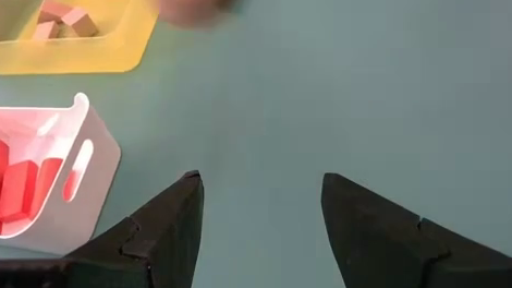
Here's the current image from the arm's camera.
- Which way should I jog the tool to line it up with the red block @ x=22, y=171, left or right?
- Left.
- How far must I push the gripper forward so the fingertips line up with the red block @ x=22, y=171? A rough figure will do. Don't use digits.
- Two hundred forty-one millimetres.
